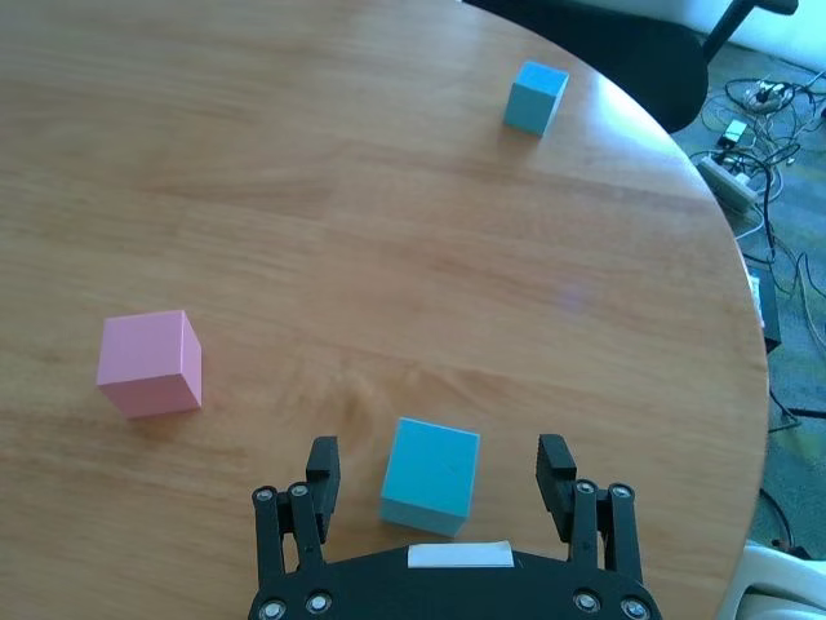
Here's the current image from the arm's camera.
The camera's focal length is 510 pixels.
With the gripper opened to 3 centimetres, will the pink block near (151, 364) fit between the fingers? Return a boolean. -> false
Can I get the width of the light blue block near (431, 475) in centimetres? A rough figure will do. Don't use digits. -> three centimetres
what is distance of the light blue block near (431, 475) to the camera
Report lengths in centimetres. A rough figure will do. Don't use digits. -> seventeen centimetres
